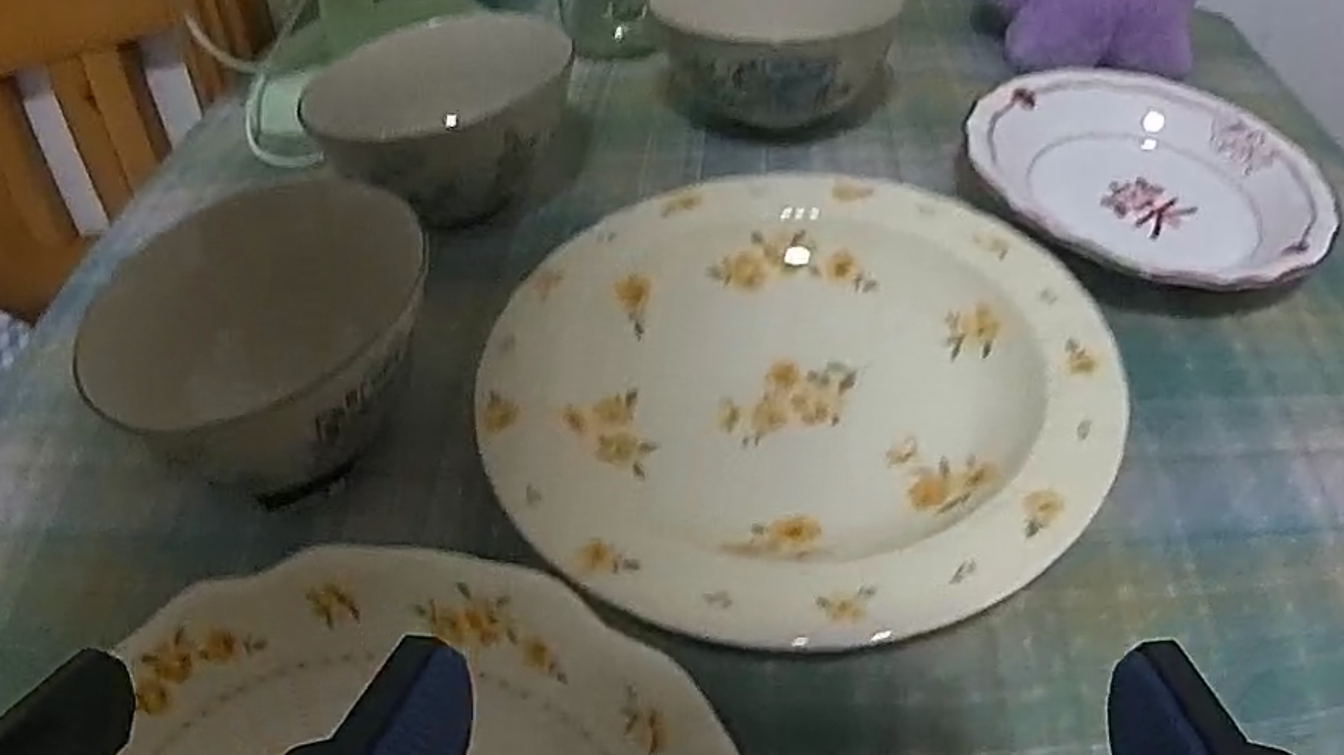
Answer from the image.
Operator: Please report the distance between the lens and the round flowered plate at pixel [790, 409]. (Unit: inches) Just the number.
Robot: 12.4
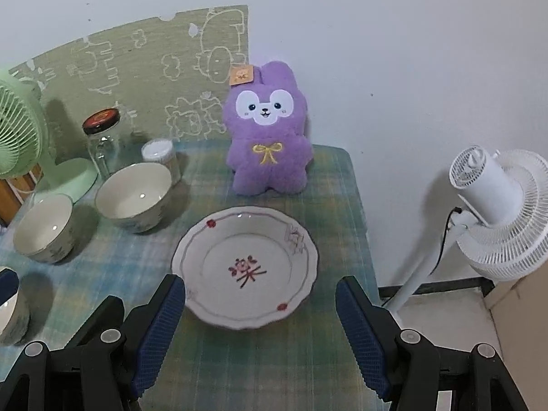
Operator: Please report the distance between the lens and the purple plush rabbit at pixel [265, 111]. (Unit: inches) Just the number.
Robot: 16.0
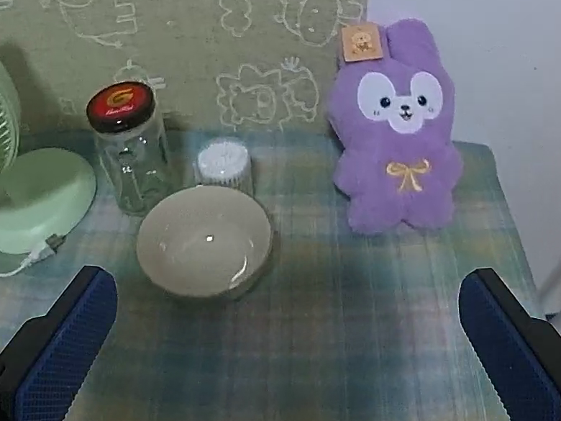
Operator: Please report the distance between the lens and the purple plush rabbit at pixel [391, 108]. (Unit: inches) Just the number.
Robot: 16.8
